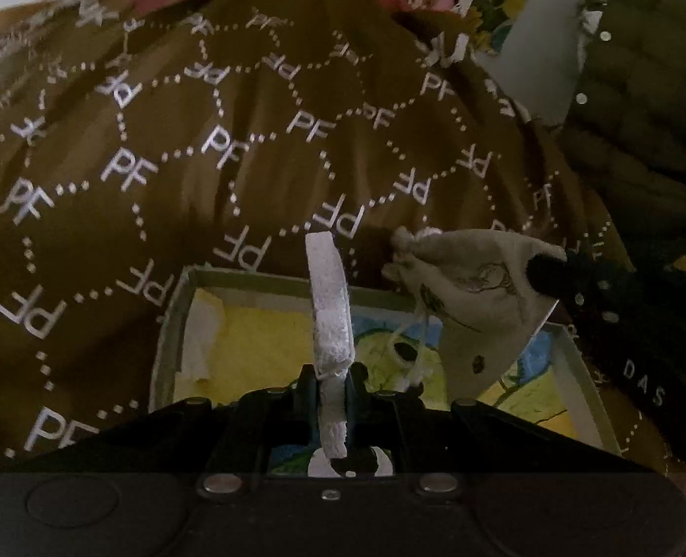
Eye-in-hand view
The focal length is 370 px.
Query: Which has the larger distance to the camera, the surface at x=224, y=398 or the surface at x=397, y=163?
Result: The surface at x=397, y=163
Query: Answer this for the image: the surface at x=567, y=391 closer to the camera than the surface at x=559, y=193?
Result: Yep
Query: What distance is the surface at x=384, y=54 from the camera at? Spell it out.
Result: Three hundred nineteen millimetres
